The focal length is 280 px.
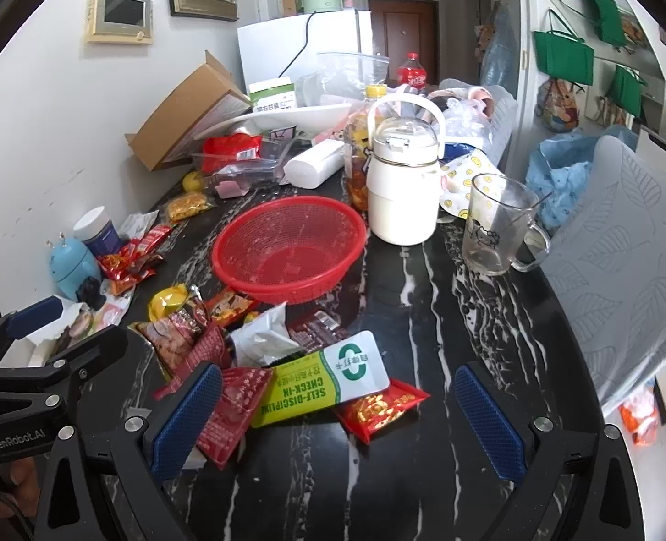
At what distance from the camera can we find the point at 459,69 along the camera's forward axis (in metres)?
2.394

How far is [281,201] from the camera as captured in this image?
38.1cm

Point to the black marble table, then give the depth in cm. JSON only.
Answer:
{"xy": [436, 312], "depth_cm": 29.1}

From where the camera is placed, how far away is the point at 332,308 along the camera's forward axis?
12.12 inches

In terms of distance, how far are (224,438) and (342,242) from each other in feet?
0.850

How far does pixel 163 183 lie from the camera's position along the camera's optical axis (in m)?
0.631

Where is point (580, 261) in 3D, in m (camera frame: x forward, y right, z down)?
(0.416, 0.510, -0.024)

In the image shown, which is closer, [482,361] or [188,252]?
[482,361]

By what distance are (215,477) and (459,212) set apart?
45.5 cm

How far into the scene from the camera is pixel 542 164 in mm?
1140

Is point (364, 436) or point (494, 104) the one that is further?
point (494, 104)

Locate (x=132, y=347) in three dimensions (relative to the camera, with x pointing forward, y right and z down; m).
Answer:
(0.281, -0.254, 0.093)

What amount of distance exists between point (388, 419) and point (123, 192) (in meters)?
0.662

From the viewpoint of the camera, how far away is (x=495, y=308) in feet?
0.936

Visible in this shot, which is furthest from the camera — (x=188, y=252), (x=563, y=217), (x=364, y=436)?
(x=563, y=217)

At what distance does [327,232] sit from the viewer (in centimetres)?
37.9

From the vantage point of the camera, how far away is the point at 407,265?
34.9cm

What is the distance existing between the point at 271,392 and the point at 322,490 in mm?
95
